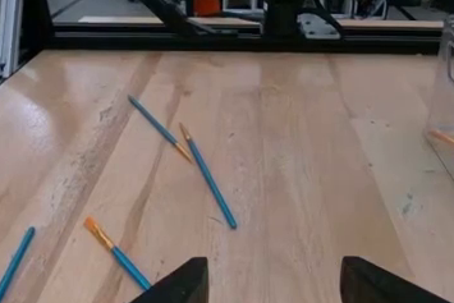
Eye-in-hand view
Estimate the left/right move needed to align the gripper with the thin blue paintbrush at (91, 224). Answer: 11.6 cm to the left
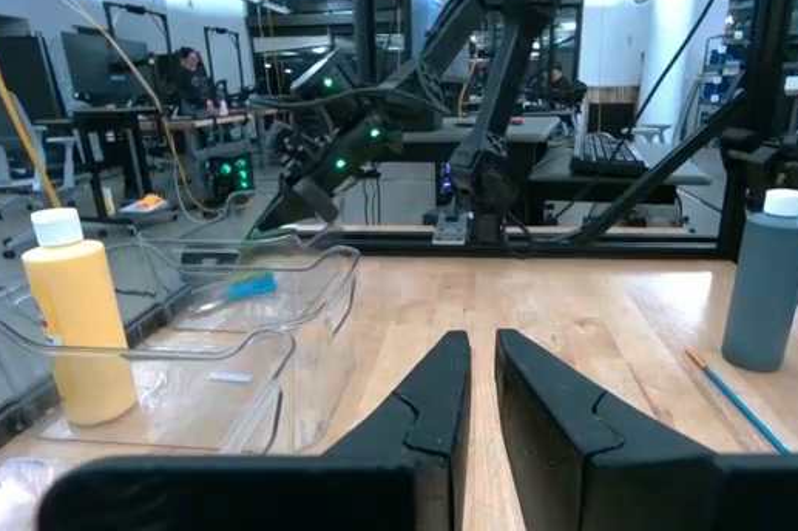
Estimate the left/right move needed to align the gripper with the yellow bottle. Answer: 27.4 cm to the left
